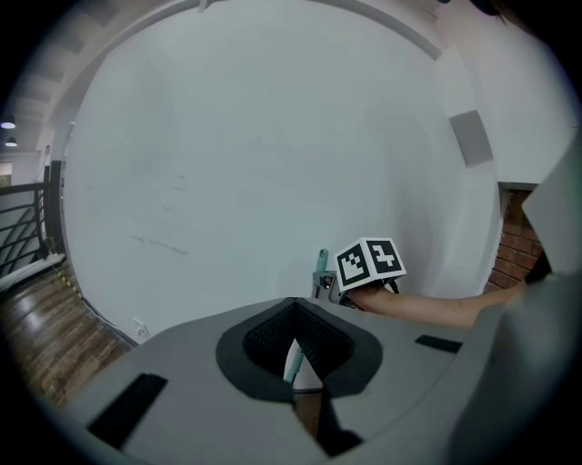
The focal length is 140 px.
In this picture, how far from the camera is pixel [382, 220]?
Approx. 350 millimeters.
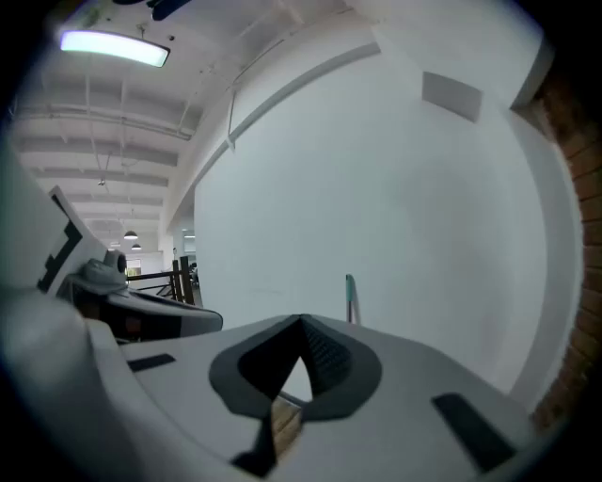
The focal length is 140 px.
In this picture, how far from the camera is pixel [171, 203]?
Approx. 2448 millimeters.
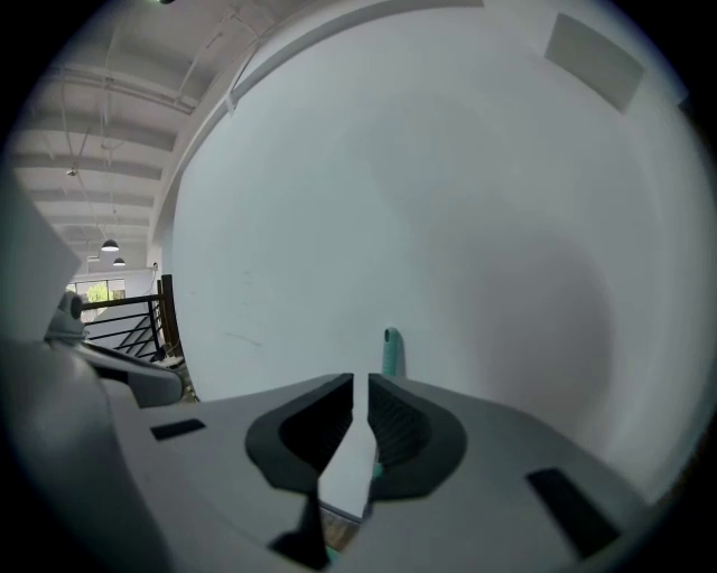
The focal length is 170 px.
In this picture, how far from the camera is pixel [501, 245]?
Approx. 193 millimeters.
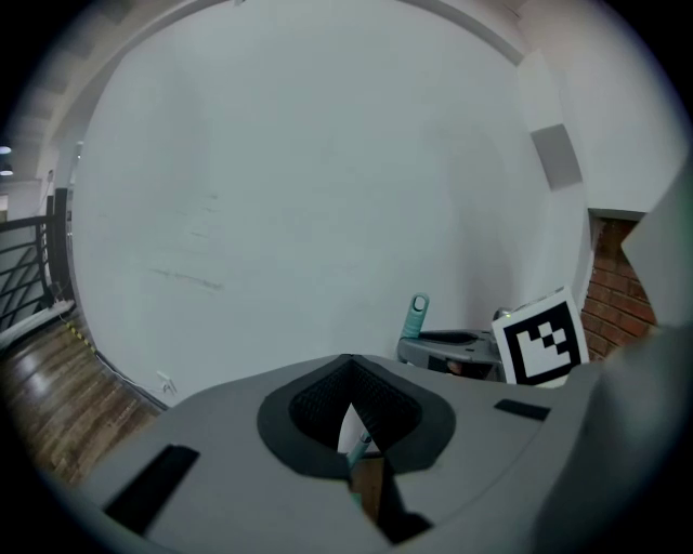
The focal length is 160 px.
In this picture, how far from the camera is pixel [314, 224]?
Approx. 323 millimeters.
